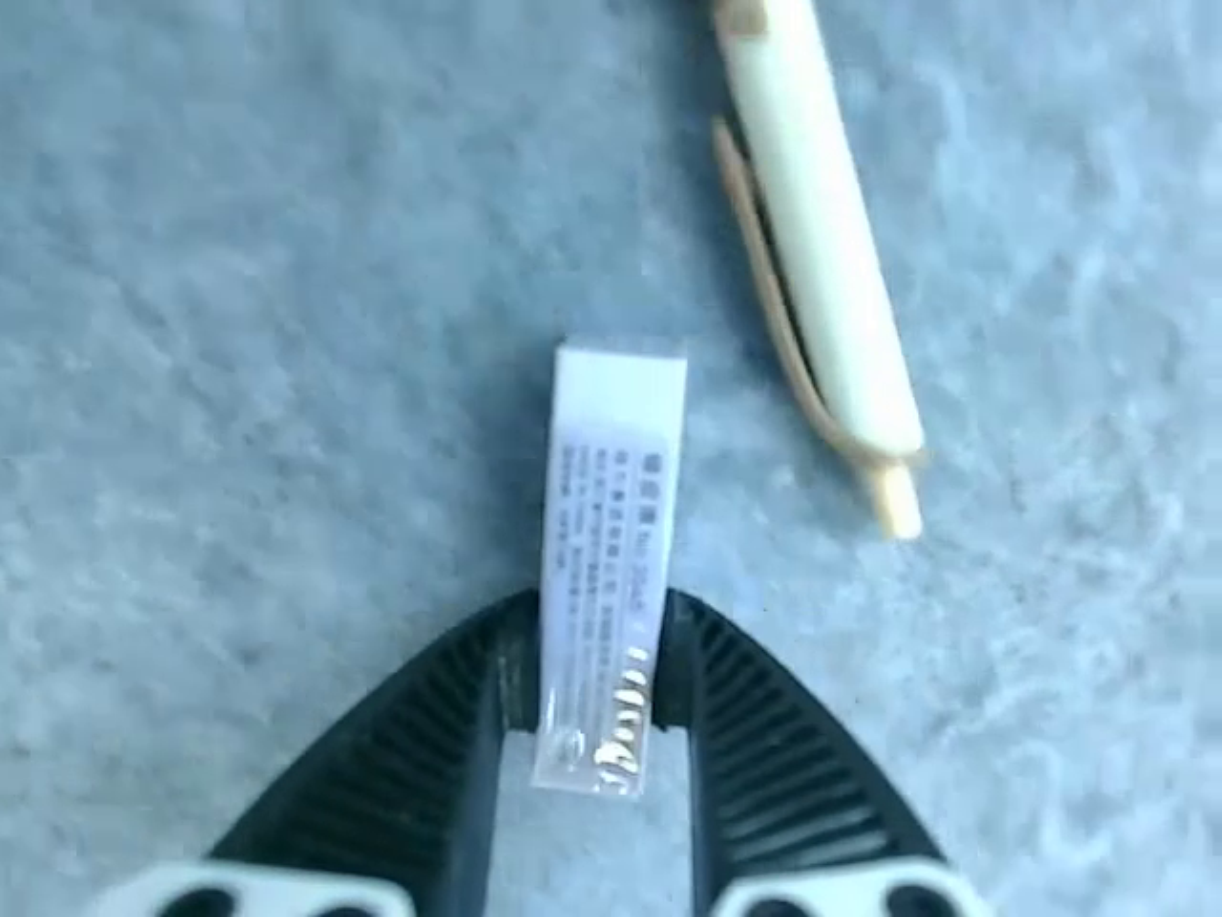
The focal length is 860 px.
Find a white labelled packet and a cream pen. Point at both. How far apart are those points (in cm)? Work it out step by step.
White labelled packet: pixel (615, 449), depth ~ 9.9 cm
Cream pen: pixel (812, 251), depth ~ 10.0 cm
Offset across the image ~ 3.2 cm
Depth offset = 10.0 - 9.9 = 0.1 cm
Straight-line distance = sqrt(offset across the image**2 + depth offset**2) = sqrt(3.2**2 + 0.1**2) = 3.2 cm
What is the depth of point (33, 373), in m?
0.111
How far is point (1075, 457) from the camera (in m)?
0.116
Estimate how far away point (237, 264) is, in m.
0.108
